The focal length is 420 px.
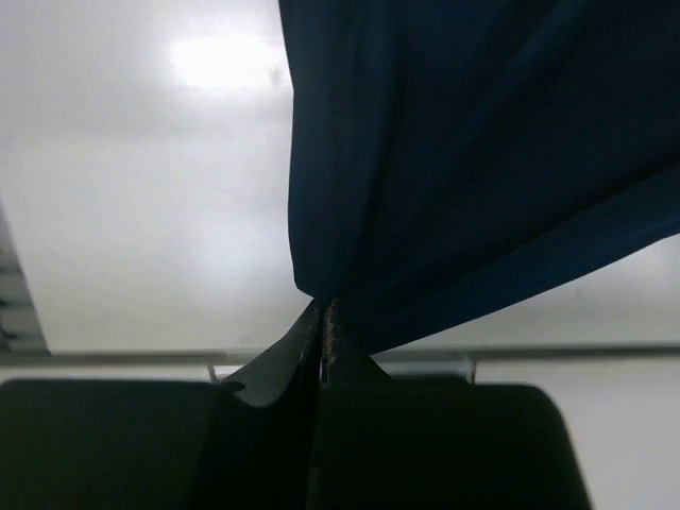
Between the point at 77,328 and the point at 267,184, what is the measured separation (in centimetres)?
18.7

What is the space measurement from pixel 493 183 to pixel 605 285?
0.414 ft

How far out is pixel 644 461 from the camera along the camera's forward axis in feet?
1.142

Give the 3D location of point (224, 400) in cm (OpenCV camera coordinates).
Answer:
(-1.0, 1.2, 3.6)

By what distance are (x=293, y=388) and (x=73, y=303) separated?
0.981 ft

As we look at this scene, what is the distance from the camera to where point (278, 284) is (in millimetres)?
299

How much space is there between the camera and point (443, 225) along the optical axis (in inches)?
10.21

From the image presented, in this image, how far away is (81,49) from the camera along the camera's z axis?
0.241m

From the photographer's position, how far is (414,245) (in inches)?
10.32

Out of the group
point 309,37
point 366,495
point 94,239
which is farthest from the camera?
point 94,239

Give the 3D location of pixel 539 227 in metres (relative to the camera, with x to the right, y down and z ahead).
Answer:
(0.125, -0.019, 0.261)

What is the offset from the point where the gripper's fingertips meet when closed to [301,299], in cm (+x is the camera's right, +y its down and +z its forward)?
(-2.3, 1.3, 15.4)

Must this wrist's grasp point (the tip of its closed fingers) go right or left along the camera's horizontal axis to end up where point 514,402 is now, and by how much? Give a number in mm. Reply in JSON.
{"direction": "right", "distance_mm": 20}

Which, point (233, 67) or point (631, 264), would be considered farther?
point (631, 264)

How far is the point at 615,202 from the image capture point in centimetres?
25.8

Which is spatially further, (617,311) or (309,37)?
(617,311)

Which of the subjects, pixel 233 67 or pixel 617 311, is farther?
pixel 617 311

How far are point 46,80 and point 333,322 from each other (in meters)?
0.250

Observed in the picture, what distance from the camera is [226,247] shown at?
0.946 feet

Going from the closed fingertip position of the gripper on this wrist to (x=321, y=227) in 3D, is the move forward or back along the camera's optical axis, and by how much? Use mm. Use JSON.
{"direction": "forward", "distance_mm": 111}

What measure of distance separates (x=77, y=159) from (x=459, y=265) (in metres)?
0.254

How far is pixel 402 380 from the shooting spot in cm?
31.7

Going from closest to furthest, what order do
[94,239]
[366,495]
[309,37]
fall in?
1. [366,495]
2. [309,37]
3. [94,239]

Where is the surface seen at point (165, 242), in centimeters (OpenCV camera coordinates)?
(-12.1, -1.1, 28.8)

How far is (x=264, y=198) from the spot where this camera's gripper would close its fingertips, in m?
0.145

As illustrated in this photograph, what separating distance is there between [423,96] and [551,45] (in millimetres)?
75

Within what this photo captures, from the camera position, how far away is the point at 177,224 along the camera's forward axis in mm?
282
